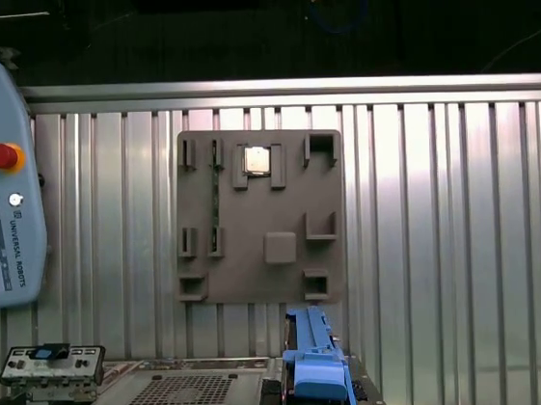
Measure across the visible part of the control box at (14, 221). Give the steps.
Real size ≈ 26.3 cm
Edge pixels: (14, 85), (14, 305)
Apparent size = 305 − 85 = 220 px
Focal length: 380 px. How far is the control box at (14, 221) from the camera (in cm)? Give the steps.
Distance from the camera = focal length × real size ÷ apparent size = 380 × 26.3 ÷ 220 = 45.4 cm
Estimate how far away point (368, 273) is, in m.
0.485
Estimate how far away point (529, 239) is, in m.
0.487
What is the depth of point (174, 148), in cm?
48.7
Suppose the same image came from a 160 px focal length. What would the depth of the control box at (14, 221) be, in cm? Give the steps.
Distance from the camera = focal length × real size ÷ apparent size = 160 × 26.3 ÷ 220 = 19.1 cm
